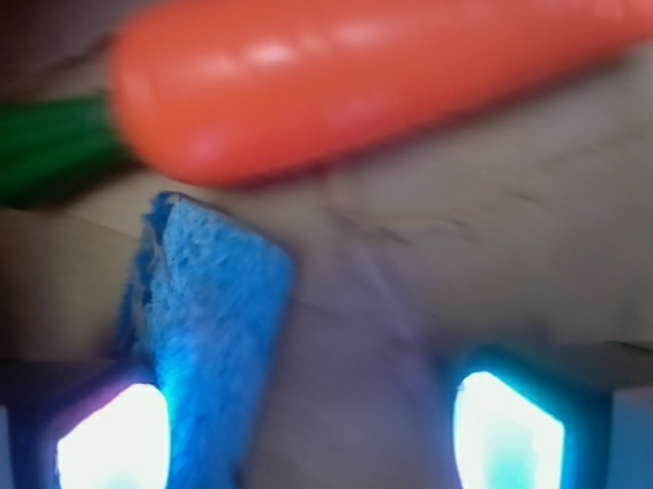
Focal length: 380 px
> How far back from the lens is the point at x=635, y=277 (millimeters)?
81 mm from the camera.
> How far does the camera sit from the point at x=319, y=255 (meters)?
It's roughly 0.079 m from the lens.
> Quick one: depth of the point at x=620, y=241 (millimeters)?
Around 80 mm.
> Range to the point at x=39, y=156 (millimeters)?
Approximately 68 mm.
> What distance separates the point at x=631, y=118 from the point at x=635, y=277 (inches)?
Roughly 1.3 in.
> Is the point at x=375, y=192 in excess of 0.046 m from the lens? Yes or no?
Yes
